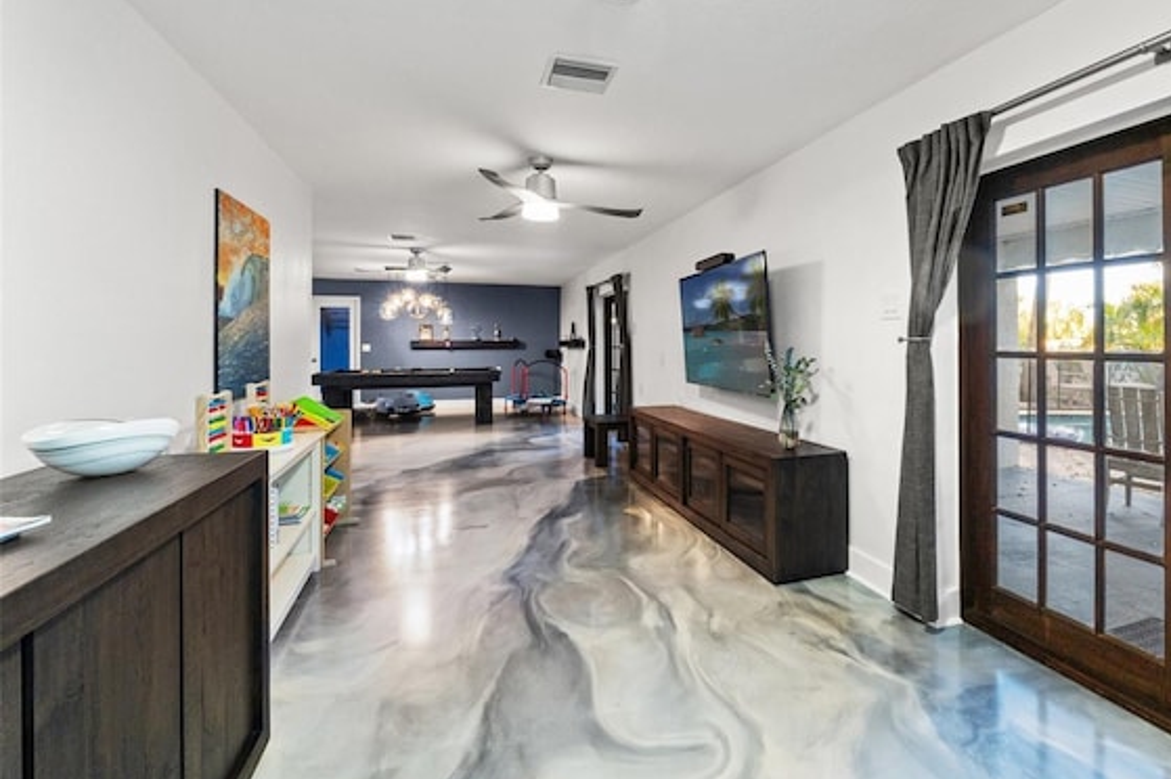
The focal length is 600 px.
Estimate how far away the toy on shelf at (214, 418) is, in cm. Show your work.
Endpoints: (214, 392), (213, 452)
Actual size: about 24.8 cm
Apparent size = sqrt((214 - 213)^2 + (452 - 392)^2) = 60 px
Depth = focal length * actual size / apparent size = 600 * 24.8 / 60 = 248.0 cm
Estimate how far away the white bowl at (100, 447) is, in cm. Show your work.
Endpoints: (21, 439), (178, 434)
Actual size: about 36.9 cm
Apparent size = sqrt((178 - 21)^2 + (439 - 434)^2) = 157 px
Depth = focal length * actual size / apparent size = 600 * 36.9 / 157 = 141.0 cm
